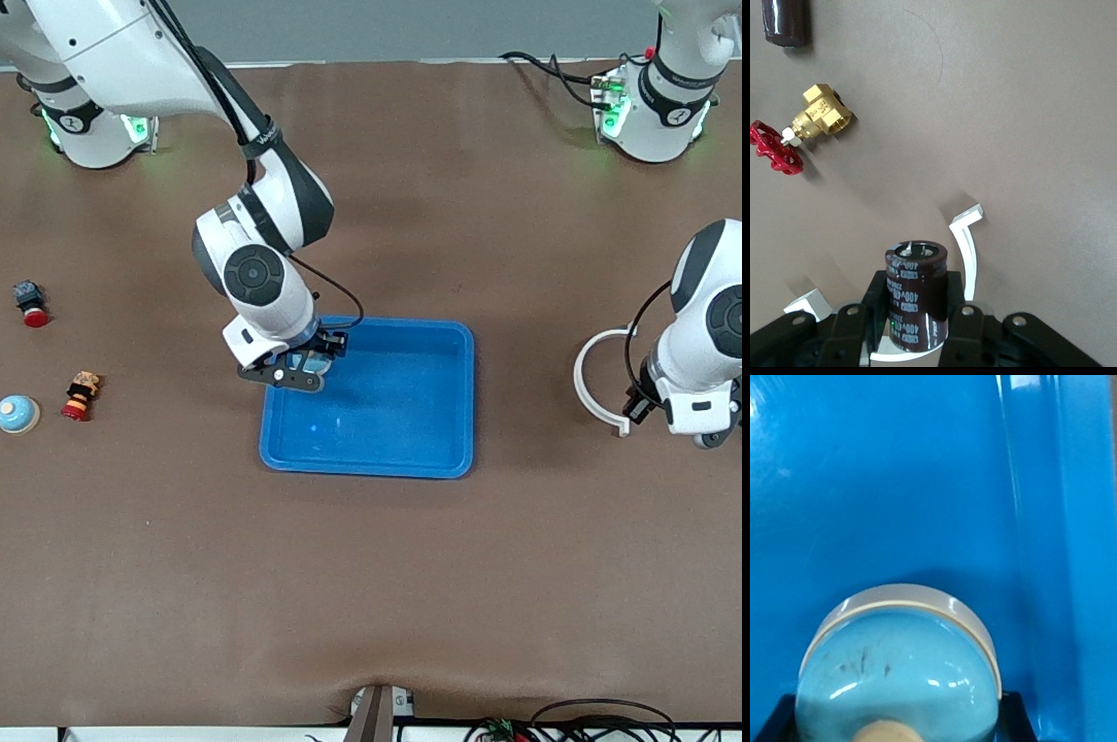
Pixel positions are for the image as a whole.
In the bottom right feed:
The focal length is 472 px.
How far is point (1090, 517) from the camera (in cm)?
12.6
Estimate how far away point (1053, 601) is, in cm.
14.9
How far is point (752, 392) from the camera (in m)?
0.151
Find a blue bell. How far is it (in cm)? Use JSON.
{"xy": [897, 695], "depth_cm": 12.0}
